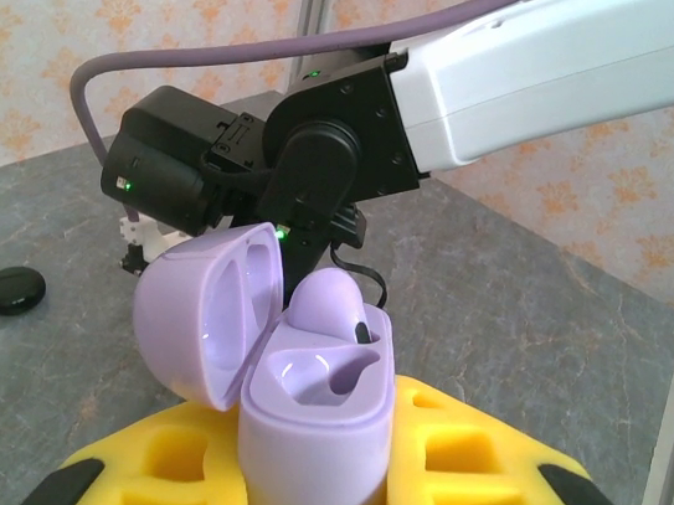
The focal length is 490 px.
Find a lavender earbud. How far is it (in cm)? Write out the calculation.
Pixel: (327, 305)
Opposite edges: (295, 292), (363, 310)
Apparent size = sqrt((363 - 295)^2 + (310 - 292)^2) = 70 px
Physical size ≈ 1.2 cm
Depth = focal length * physical size / apparent size = 490 * 1.2 / 70 = 8.4 cm
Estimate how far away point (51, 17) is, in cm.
54.1
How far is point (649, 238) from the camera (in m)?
0.628
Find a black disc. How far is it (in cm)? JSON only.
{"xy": [13, 290], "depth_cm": 41.5}
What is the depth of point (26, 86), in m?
0.558
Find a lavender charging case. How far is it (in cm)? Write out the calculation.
Pixel: (220, 343)
Opposite edges: (153, 373), (394, 373)
Apparent size = 394 - 153 = 241 px
Physical size ≈ 3.3 cm
Depth = focal length * physical size / apparent size = 490 * 3.3 / 241 = 6.7 cm
